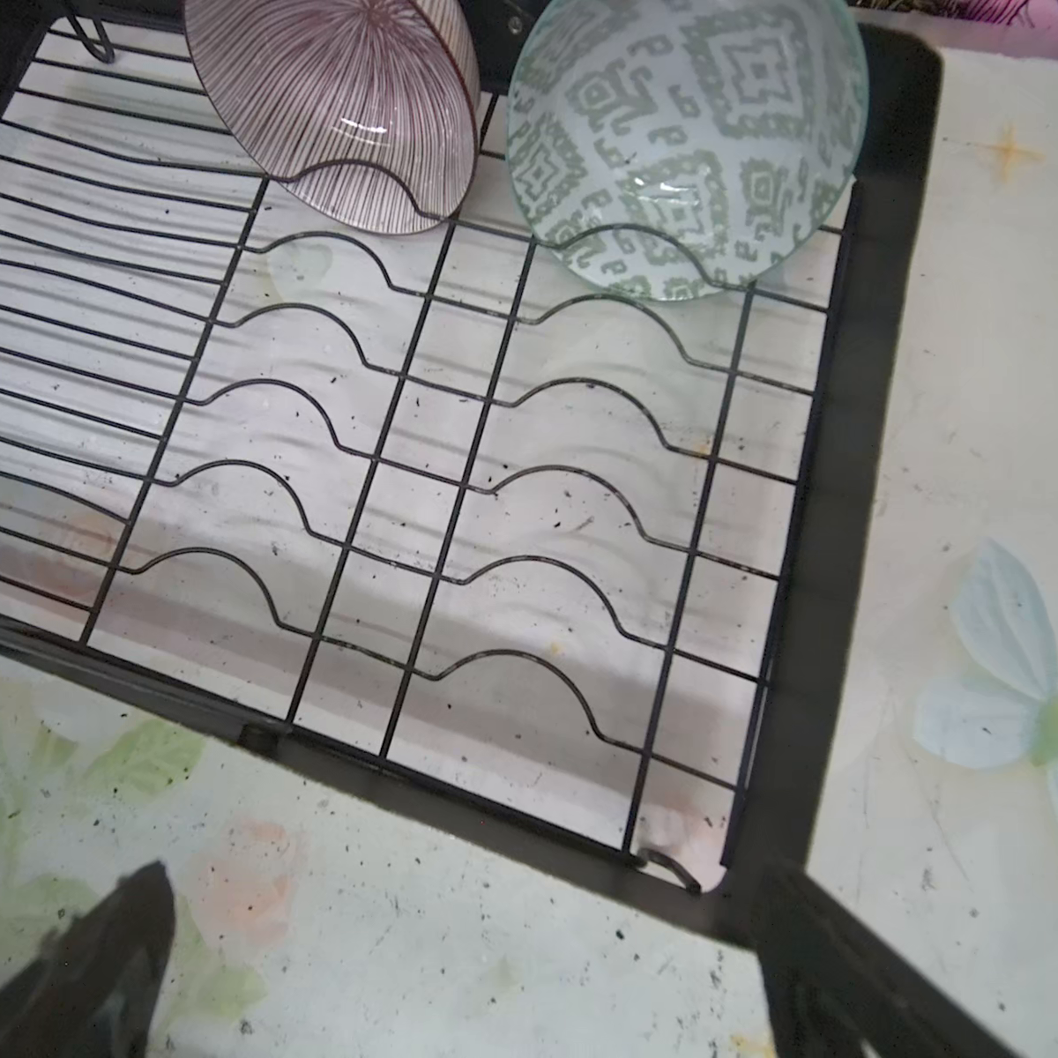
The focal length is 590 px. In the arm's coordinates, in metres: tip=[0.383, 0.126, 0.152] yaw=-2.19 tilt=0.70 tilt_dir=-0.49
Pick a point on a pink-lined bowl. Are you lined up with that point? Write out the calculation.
Pink-lined bowl: at (343, 85)
Where the gripper would land, going straight down: (495, 786)
Offset right in the picture ≈ -0.060 m
Offset up in the picture ≈ 0.273 m
Picture right, in the arm's axes = (cos(yaw), sin(yaw)) = (cos(-2.19), sin(-2.19)) = (-0.580, -0.814)
Picture up, in the arm's axes = (-sin(yaw), cos(yaw)) = (0.814, -0.580)
Move = offset right × picture right + offset up × picture up = -0.060 × (-0.580, -0.814) + 0.273 × (0.814, -0.580) = (0.257, -0.110) m
New position = tip + move = (0.383, 0.126) + (0.257, -0.110) = (0.640, 0.016) m
Length of the move = √(0.257² + (-0.110)²) = 0.280 m
Lined up (within 0.02 m)? 0.280 ≥ 0.02, so no
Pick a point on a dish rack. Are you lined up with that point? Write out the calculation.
Dish rack: at (437, 516)
Where the gripper would land, going straight down: (495, 786)
Offset right in the picture ≈ -0.022 m
Offset up in the picture ≈ 0.098 m
Picture right, in the arm's axes = (cos(yaw), sin(yaw)) = (cos(-2.19), sin(-2.19)) = (-0.580, -0.814)
Picture up, in the arm's axes = (-sin(yaw), cos(yaw)) = (0.814, -0.580)
Move = offset right × picture right + offset up × picture up = -0.022 × (-0.580, -0.814) + 0.098 × (0.814, -0.580) = (0.093, -0.039) m
New position = tip + move = (0.383, 0.126) + (0.093, -0.039) = (0.476, 0.087) m
Length of the move = √(0.093² + (-0.039)²) = 0.101 m
Lined up (within 0.02 m)? 0.101 ≥ 0.02, so no
